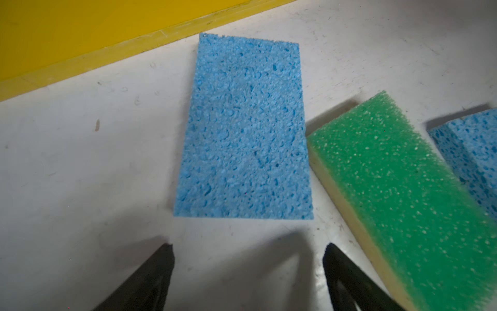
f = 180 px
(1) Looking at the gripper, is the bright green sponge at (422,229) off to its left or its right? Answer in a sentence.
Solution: With the gripper as reference, the bright green sponge at (422,229) sits to the right.
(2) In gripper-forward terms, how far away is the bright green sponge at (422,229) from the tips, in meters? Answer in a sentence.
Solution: For the fingertips to be even with the bright green sponge at (422,229), the arm must advance 0.005 m.
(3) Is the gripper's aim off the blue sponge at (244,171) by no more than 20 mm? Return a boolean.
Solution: false
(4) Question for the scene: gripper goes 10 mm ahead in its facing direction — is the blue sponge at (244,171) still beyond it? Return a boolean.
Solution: true
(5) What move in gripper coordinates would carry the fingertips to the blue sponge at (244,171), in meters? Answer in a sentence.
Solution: Shift 0.001 m to the left, 0.033 m up and 0.025 m forward.
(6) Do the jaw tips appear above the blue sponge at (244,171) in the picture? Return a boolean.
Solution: False.
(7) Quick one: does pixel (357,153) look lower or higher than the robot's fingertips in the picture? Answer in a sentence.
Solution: Pixel (357,153) is higher in the picture.
